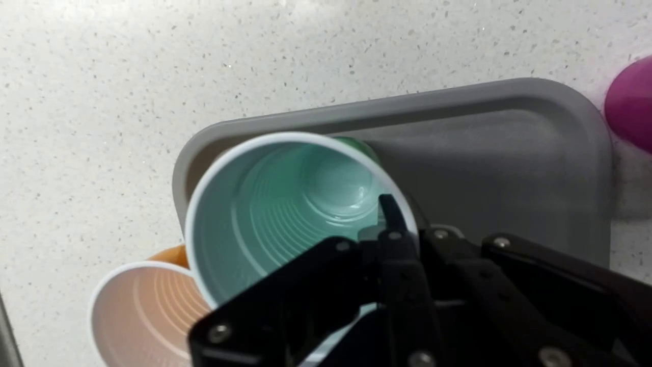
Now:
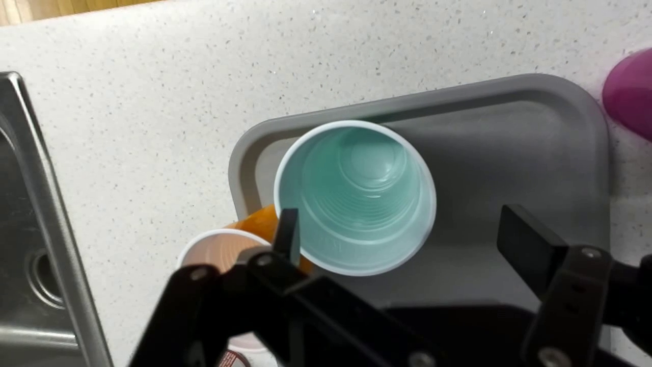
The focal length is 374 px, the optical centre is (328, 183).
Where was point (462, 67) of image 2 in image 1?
[449, 68]
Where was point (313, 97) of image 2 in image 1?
[275, 96]
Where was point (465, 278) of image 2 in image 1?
hidden
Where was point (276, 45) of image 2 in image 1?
[232, 33]
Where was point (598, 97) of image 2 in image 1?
[600, 107]
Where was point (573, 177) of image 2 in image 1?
[570, 197]
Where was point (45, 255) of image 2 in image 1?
out of view
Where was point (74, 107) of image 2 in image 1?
out of view
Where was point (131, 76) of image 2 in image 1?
[56, 64]
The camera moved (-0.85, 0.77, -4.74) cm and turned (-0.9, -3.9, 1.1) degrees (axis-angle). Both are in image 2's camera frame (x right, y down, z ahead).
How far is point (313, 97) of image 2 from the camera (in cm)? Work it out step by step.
Match in image 1: (275, 96)
Lens distortion: small
Without the rotation = (275, 96) rotated by (0.9, 3.9, -1.1) degrees = (299, 91)
Disparity in x = 299 − 313 = -14 px
Pixels from centre = 299 − 328 = -29 px
Depth = (focal length × move right − pixels from centre × move ahead) / disparity = (374 × (-0.85) − (-29) × (-4.74)) / (-14) = (-317.9 − 137.46) / (-14) = -455.36 / (-14) = 32.5 cm
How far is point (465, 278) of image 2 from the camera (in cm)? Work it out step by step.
Match in image 1: hidden, so can't triangulate
Depth by eye ≈ 33.1 cm
